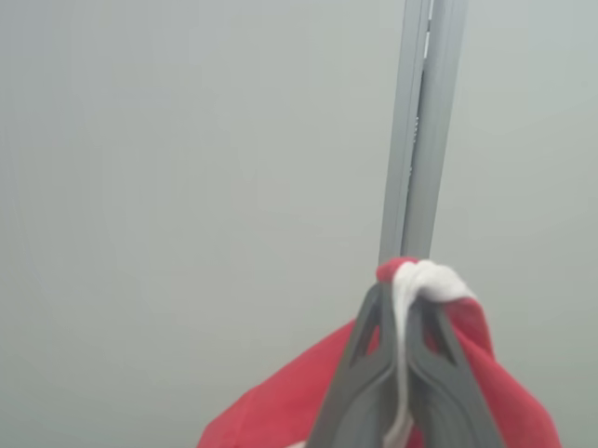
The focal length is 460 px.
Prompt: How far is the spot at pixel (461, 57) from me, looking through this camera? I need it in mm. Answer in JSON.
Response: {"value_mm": 519}

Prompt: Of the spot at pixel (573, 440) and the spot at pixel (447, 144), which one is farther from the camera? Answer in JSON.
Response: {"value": "spot at pixel (573, 440)"}

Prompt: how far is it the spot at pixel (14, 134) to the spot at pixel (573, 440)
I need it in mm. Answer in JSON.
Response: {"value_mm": 903}

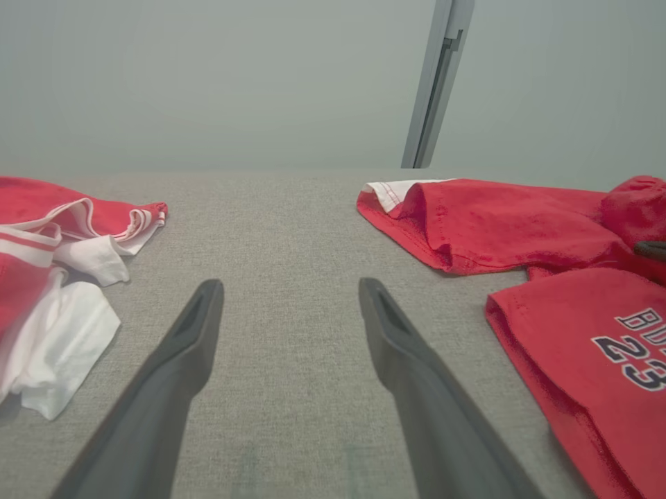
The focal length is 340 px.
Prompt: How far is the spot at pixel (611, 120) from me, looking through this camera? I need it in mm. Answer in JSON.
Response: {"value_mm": 780}

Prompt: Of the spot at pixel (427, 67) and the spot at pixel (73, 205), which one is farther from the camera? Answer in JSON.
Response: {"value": "spot at pixel (427, 67)"}

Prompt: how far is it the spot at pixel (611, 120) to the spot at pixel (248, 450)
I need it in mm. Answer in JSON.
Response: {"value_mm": 967}

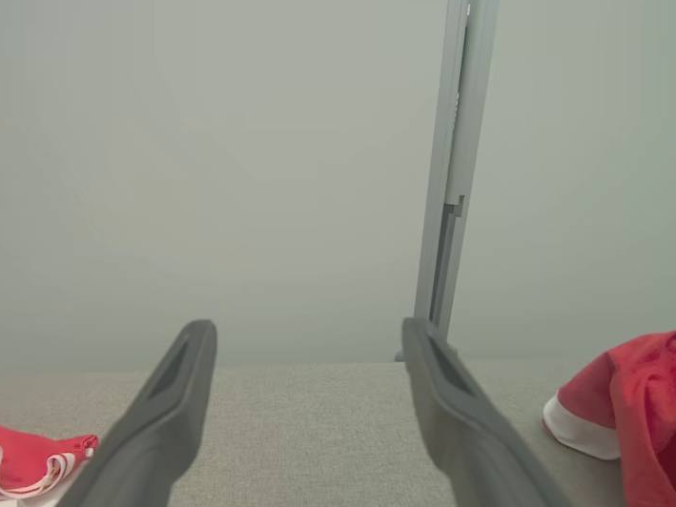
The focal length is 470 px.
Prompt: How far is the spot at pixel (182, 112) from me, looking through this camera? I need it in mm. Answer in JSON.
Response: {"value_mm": 626}

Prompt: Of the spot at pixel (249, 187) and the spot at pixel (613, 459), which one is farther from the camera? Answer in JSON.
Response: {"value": "spot at pixel (249, 187)"}

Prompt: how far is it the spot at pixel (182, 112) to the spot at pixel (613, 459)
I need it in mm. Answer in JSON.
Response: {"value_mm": 600}

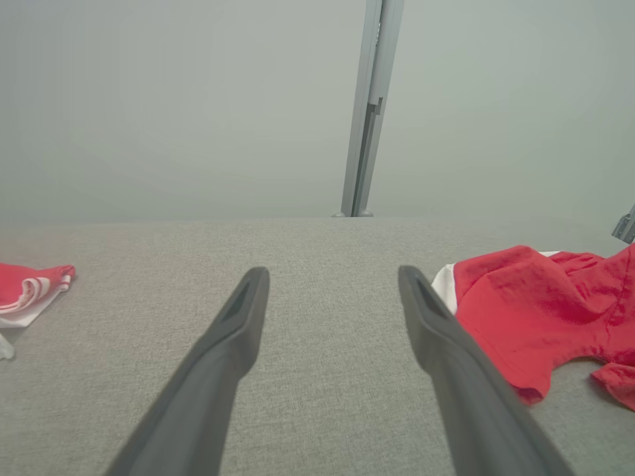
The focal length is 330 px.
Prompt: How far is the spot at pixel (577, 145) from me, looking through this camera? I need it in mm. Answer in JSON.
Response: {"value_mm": 829}

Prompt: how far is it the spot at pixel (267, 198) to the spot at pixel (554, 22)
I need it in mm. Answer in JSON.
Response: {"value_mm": 732}

